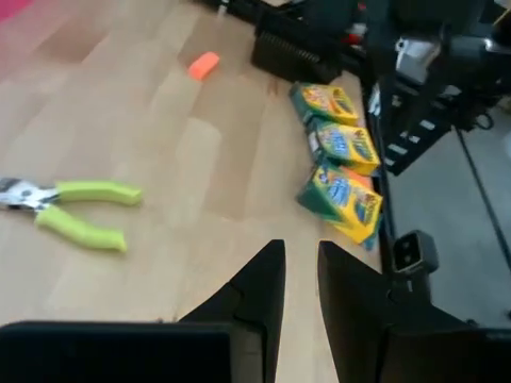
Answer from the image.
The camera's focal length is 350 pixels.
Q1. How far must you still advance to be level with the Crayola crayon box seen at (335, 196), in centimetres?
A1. About 30.7 cm, forward only.

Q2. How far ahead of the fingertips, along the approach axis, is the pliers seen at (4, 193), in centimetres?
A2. Estimated 16.8 cm.

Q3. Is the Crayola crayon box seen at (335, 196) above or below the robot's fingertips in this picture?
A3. The Crayola crayon box seen at (335, 196) appears above the robot's fingertips in the picture.

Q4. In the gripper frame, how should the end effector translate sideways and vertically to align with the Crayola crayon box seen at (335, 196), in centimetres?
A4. Go 7.4 cm to the right and 9.2 cm down.

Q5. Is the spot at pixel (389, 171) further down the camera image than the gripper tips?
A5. No.

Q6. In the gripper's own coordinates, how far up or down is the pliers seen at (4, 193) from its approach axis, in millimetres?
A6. In the end effector's frame, the vertical correction needed to align with the pliers seen at (4, 193) is 39 mm down.

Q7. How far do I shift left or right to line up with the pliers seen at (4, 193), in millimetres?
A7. Approximately 227 mm to the left.

